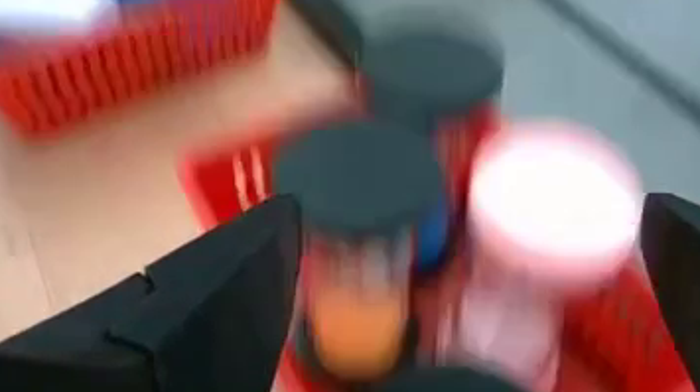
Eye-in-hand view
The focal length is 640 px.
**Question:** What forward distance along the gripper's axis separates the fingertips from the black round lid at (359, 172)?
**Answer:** 46 mm.

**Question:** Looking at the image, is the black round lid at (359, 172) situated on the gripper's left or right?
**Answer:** Left.

